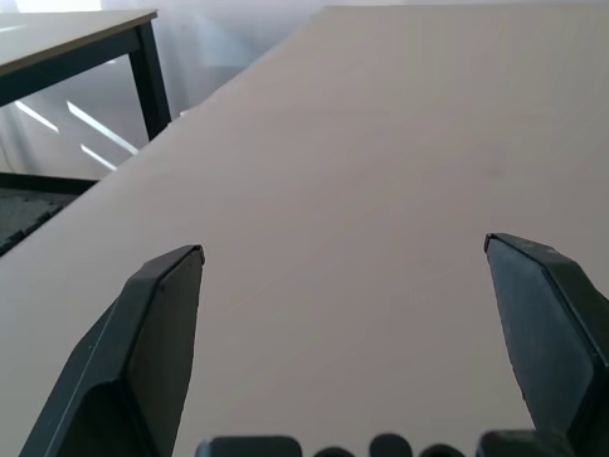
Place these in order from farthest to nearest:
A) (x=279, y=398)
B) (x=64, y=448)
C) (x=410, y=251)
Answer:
1. (x=410, y=251)
2. (x=279, y=398)
3. (x=64, y=448)

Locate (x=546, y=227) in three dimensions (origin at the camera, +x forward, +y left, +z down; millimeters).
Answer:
(306, -150, -1)

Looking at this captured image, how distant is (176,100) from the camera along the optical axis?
1.825 metres

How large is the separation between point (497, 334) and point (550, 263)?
0.489 feet

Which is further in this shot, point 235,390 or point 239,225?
point 239,225

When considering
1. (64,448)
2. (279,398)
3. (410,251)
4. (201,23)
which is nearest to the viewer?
(64,448)

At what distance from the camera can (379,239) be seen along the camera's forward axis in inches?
12.14

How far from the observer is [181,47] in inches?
67.10

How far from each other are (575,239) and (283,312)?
179 mm

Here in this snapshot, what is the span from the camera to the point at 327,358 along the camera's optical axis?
0.746 ft

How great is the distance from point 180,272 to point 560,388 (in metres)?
0.079

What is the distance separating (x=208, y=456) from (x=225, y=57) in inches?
68.13

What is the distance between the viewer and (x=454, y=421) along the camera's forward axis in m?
0.194

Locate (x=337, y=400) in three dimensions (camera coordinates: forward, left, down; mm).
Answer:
(207, -14, 72)

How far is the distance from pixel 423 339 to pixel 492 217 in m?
0.124

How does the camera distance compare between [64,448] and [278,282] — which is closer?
[64,448]

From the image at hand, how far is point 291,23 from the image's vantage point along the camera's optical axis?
60.50 inches

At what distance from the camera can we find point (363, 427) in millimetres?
195

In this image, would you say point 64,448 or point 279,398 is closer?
point 64,448

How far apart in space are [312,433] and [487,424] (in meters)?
0.069

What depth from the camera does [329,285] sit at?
27.4cm

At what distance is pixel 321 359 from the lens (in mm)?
228

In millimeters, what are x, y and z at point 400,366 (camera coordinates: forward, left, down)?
(220, -43, 62)
